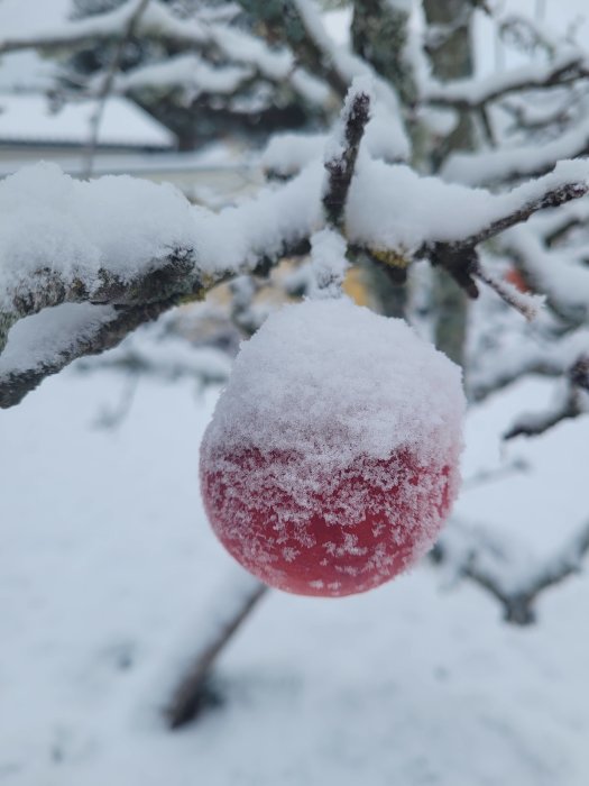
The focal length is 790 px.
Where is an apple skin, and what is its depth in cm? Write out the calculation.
Pixel: (327, 515)
Opposite edges: (210, 515), (445, 515)
Span in pixels = 445 - 210 = 235 px
Actual span ≈ 6.6 cm
Depth = focal length · actual span / span in pixels = 790 · 6.6 / 235 = 22.2 cm
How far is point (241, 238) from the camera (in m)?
0.23
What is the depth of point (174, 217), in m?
0.20
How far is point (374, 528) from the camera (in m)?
0.22
